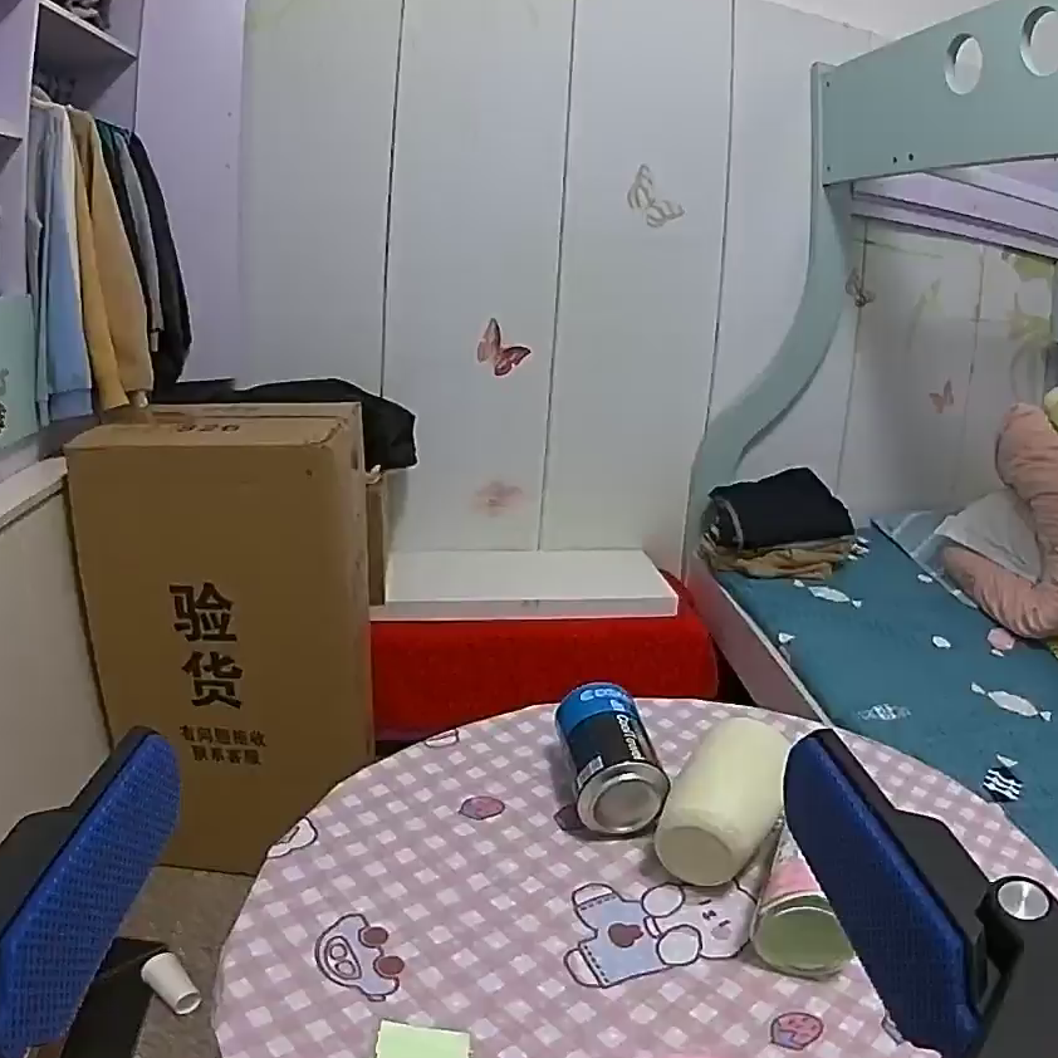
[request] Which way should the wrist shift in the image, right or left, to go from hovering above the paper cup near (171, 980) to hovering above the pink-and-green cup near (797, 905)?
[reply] right
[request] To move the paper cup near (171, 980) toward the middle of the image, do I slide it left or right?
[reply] right
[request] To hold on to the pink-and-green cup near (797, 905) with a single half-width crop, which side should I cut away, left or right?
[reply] left
